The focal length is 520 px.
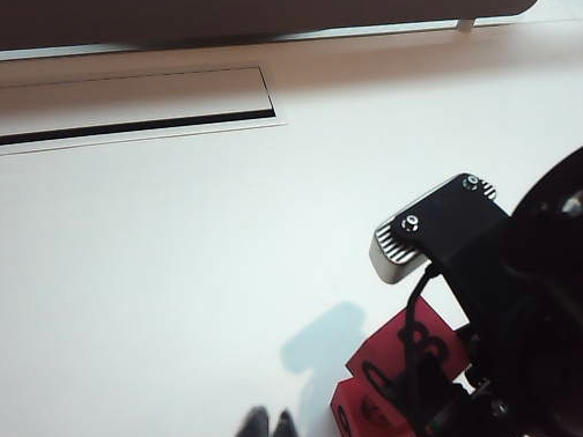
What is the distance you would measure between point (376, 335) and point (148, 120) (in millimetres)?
407

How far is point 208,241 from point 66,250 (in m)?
0.13

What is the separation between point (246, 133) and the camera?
0.61 metres

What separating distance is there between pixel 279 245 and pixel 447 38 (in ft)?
1.45

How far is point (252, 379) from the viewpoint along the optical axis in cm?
43.7

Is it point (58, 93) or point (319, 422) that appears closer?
point (319, 422)

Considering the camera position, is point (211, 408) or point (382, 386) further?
point (211, 408)

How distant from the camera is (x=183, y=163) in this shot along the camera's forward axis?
0.58 metres

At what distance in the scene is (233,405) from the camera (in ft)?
1.39

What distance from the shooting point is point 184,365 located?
0.44 m

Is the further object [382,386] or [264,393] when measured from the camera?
[264,393]

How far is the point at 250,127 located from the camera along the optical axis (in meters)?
0.62

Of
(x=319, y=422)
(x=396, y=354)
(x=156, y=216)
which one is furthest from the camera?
(x=156, y=216)

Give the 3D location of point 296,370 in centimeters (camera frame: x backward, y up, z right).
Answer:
(-44.4, -12.9, 0.5)

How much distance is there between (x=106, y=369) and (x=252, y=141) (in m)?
0.29

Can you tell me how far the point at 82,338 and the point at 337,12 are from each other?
19.27 inches

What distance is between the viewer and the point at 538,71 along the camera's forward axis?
0.72m

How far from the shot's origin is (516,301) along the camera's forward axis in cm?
24.2

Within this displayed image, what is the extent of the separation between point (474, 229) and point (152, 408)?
0.30m

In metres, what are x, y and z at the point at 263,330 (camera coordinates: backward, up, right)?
(-0.464, -0.098, -0.025)

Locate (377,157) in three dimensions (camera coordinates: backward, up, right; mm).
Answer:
(-602, 70, 100)

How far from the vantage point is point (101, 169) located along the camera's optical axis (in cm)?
56.4

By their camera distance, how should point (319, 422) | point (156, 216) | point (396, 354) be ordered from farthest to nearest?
point (156, 216)
point (319, 422)
point (396, 354)
